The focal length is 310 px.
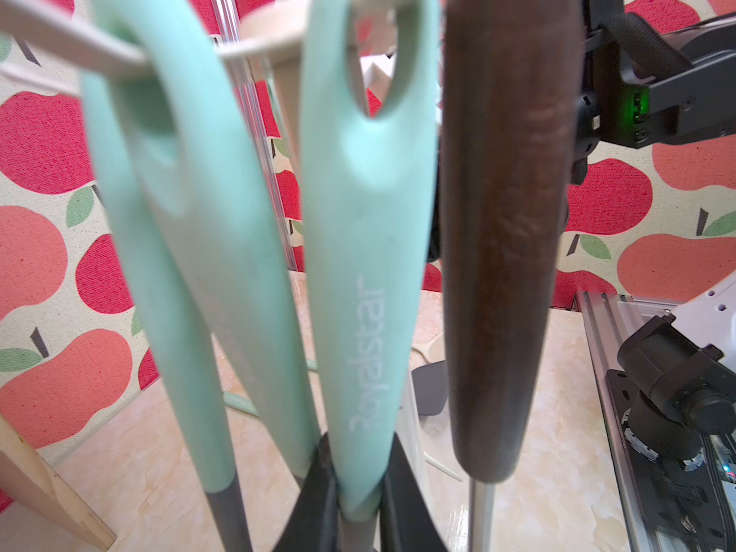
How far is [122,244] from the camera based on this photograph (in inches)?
2.30

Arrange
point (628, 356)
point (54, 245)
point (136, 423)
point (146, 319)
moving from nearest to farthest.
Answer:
1. point (146, 319)
2. point (628, 356)
3. point (54, 245)
4. point (136, 423)

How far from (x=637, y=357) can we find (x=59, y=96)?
0.819m

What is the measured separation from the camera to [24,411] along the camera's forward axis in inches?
16.72

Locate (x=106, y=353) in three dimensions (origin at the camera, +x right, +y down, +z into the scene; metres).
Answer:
(-0.440, 0.123, 0.509)

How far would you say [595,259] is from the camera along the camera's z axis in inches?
23.84

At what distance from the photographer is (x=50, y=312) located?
0.442 meters

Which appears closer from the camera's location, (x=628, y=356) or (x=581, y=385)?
(x=628, y=356)

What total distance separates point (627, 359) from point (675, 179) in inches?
13.39

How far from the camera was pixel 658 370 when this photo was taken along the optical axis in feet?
1.061

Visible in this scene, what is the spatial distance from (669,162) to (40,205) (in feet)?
3.107

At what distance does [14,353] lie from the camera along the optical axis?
1.353 ft

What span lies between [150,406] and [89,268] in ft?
0.771

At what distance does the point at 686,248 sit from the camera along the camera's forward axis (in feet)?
1.784

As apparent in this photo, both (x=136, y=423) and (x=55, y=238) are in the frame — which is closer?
(x=55, y=238)

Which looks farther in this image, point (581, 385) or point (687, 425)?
point (581, 385)

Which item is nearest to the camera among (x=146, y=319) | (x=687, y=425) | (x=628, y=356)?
(x=146, y=319)

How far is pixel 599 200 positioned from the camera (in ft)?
1.824

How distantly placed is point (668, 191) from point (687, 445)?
0.377 m

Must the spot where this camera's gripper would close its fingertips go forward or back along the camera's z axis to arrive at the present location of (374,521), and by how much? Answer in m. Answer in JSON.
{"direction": "back", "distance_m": 0.031}

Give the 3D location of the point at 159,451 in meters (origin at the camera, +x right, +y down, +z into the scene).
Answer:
(-0.305, 0.240, 0.445)

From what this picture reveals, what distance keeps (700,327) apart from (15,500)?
0.831 metres

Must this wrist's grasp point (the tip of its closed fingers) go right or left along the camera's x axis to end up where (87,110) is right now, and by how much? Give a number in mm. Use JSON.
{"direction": "left", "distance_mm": 45}

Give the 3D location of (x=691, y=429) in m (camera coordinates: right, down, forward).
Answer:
(0.322, 0.143, 0.320)

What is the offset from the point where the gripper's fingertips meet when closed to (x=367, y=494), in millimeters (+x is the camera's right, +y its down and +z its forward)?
(3, -4, -28)

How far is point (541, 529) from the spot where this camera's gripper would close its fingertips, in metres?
0.353

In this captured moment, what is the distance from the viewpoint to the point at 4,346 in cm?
40.3
